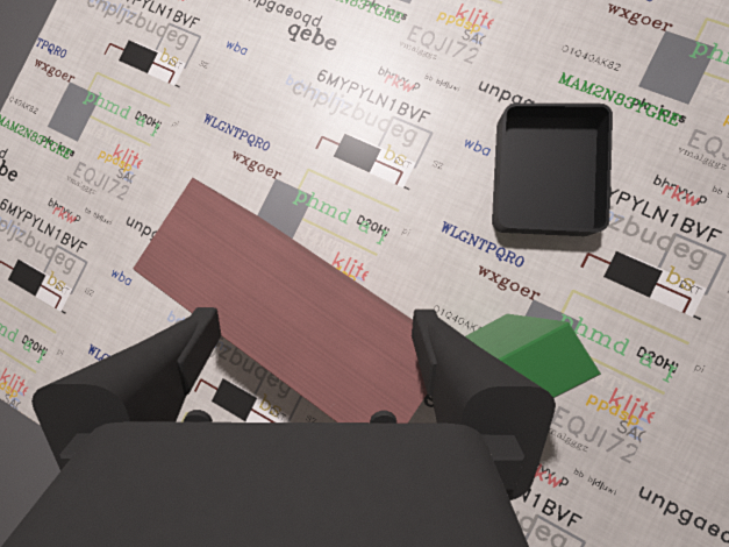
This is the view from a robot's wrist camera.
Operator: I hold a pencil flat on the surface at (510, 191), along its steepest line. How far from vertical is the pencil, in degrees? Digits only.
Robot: 90
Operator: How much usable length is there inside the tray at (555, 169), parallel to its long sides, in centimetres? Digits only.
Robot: 7
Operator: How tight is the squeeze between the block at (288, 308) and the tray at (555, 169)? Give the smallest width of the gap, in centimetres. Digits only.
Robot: 7
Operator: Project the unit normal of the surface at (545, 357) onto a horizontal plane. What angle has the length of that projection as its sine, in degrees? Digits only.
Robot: 0
